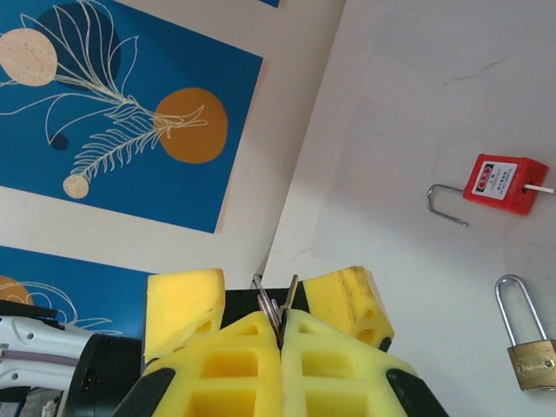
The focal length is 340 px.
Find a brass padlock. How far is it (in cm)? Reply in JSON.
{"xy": [533, 358], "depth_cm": 20.9}
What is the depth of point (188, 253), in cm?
79.3
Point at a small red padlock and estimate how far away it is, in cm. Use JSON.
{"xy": [505, 182], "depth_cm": 24.6}
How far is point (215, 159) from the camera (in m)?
0.764
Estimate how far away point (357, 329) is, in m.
0.143
